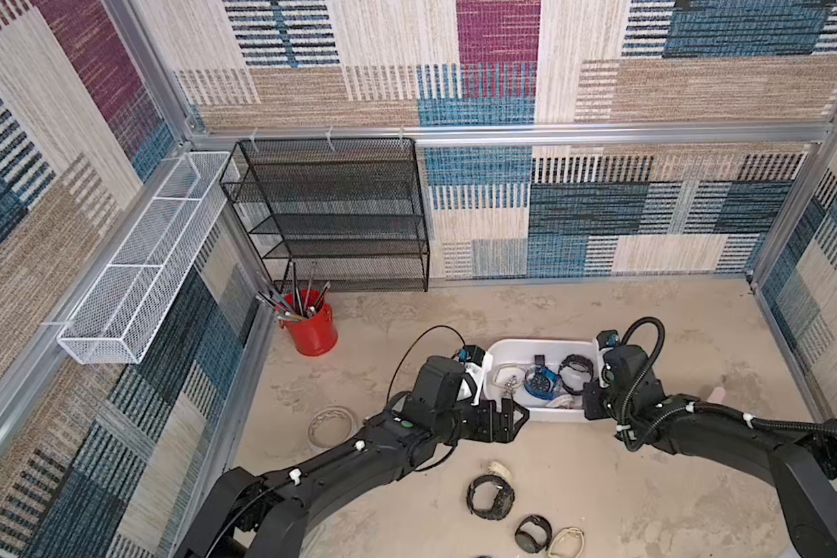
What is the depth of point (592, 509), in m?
0.891
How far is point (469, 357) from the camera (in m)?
0.799
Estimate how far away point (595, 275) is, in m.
1.275
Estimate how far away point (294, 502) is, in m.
0.471
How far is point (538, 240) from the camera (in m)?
1.191
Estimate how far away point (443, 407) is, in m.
0.707
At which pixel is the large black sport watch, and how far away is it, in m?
(503, 504), 0.856 m
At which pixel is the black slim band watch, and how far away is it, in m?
(533, 533), 0.866 m
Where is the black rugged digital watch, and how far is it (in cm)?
(574, 361), 102.4 cm
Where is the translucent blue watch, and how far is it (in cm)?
(545, 383), 103.7 cm
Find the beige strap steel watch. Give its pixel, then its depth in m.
(498, 468), 0.886 m
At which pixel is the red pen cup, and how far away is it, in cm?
(309, 318), 101.7 cm
